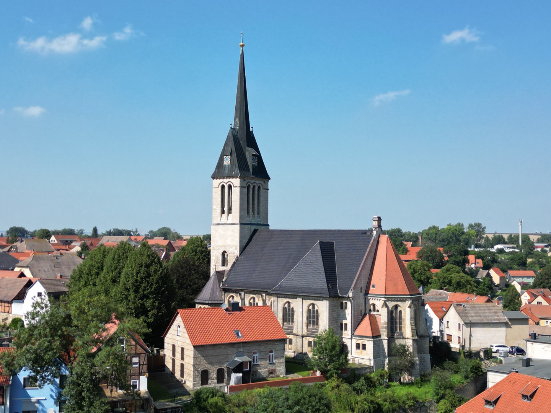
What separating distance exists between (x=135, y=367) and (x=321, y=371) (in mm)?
15111

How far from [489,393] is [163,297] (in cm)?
3024

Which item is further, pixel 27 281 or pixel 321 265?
pixel 27 281

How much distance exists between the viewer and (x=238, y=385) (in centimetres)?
4147

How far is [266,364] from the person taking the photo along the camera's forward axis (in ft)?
148

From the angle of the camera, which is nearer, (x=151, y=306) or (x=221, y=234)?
(x=151, y=306)

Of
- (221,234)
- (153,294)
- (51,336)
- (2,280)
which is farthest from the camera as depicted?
(2,280)

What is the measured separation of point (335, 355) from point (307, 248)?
1412 centimetres

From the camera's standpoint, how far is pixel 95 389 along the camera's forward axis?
33.6 meters

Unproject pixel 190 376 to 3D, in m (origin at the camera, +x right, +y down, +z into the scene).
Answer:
(-6.53, 13.02, 42.03)

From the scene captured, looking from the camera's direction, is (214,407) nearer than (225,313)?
Yes

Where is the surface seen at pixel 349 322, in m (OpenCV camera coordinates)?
(6.80, 10.66, 50.28)

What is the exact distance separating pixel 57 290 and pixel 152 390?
35065 mm

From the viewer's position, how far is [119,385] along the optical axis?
33.8 m

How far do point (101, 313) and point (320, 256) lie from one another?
24324mm

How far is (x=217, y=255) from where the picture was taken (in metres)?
62.6

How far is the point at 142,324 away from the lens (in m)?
35.8

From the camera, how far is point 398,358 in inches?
1905

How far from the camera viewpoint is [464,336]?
63531 millimetres

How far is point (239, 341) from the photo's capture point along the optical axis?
43750mm

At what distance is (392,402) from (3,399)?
28.1m

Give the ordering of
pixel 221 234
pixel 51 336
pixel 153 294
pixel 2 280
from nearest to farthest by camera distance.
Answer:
pixel 51 336 < pixel 153 294 < pixel 221 234 < pixel 2 280

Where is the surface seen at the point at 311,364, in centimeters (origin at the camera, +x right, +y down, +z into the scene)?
(299, 1322, 4575)
